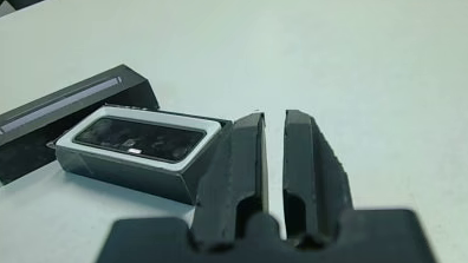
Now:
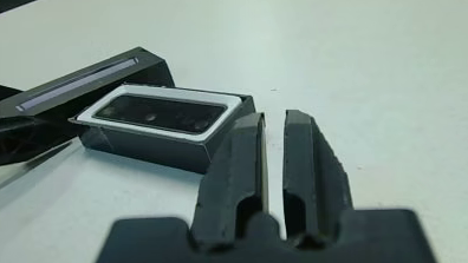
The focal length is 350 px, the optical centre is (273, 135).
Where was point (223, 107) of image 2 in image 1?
[203, 133]
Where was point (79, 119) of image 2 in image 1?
[58, 144]
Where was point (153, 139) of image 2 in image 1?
[131, 167]
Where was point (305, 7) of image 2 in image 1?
[292, 19]
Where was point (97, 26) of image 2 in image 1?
[85, 37]
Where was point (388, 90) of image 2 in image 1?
[369, 111]
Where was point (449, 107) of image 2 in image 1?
[428, 132]
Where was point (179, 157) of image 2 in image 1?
[157, 185]
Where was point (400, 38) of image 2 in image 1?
[384, 55]
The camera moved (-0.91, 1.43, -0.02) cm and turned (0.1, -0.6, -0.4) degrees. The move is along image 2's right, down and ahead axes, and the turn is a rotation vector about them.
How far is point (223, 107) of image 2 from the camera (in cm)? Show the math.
Match in image 1: (203, 133)
Lens distortion: small
Corrected for the turn = (203, 133) rotated by (-0.1, 0.6, 0.4) degrees = (207, 133)
Parallax in y = 133 - 107 = 26 px
Pixels from centre = 133 - 135 = -2 px
Depth = (focal length * move down - pixels from centre * move ahead) / parallax = (350 * 1.43 - (-2) * (-0.02)) / 26 = (500.5 - 0.04) / 26 = 500.46 / 26 = 19.2 cm
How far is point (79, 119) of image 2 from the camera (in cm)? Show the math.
Match in image 1: (58, 144)
Lens distortion: small
Corrected for the turn = (58, 144) rotated by (-0.1, 0.6, 0.4) degrees = (63, 143)
Parallax in y = 143 - 119 = 24 px
Pixels from centre = 143 - 135 = 8 px
Depth = (focal length * move down - pixels from centre * move ahead) / parallax = (350 * 1.43 - 8 * (-0.02)) / 24 = (500.5 - (-0.16)) / 24 = 500.66 / 24 = 20.9 cm
